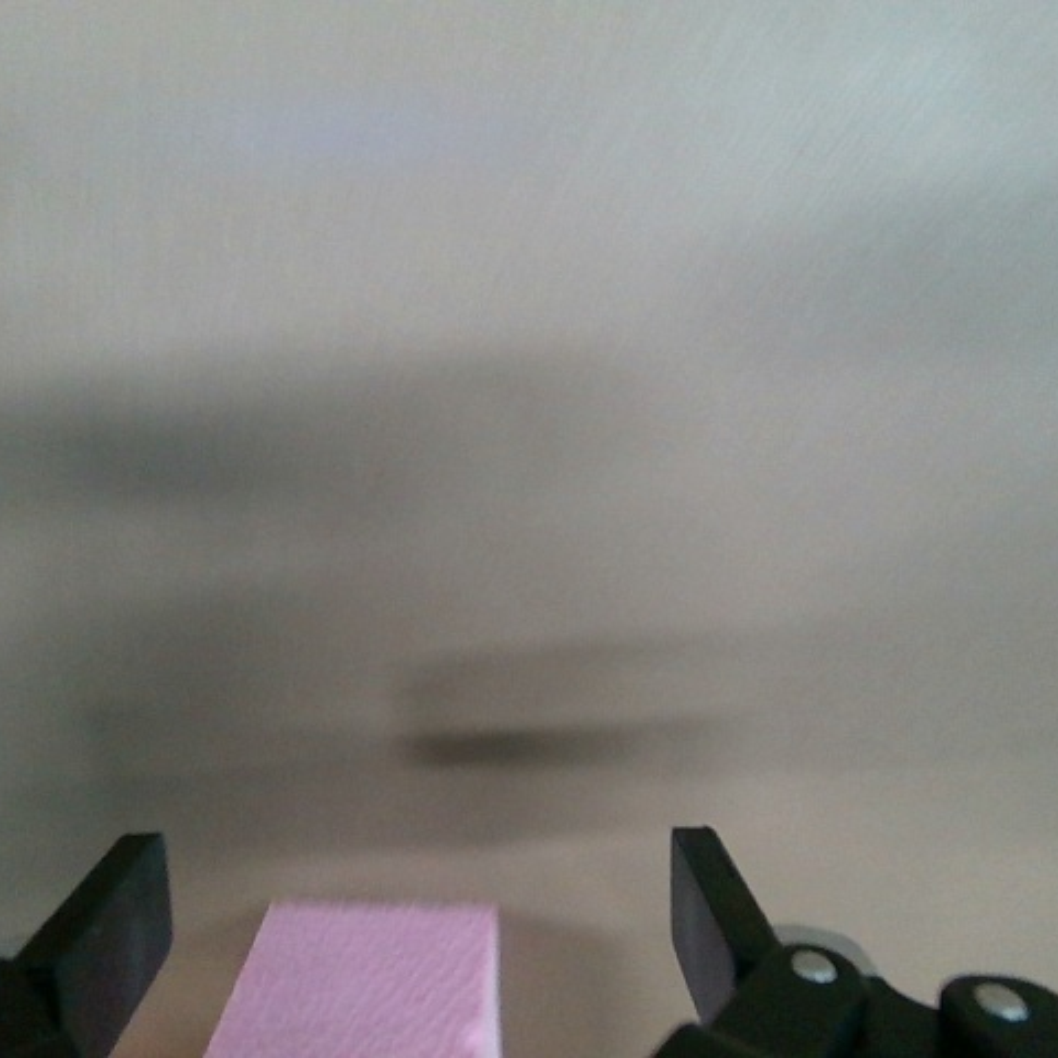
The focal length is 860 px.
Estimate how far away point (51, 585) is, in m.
0.203
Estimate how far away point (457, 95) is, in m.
0.164
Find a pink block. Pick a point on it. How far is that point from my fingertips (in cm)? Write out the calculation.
Where the fingertips would meet: at (423, 843), depth: about 16.4 cm
Pink block: at (344, 979), depth: about 19.5 cm
Ahead = object depth - fingertip depth = 19.5 - 16.4 = 3.1 cm
Right of the fingertips: about -2.0 cm
Down from the fingertips: about 4.3 cm
Distance = sqrt(ahead^2 + right^2 + down^2) = sqrt(3.1^2 + (-2.0)^2 + 4.3^2) = 5.7 cm
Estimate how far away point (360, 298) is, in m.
0.177
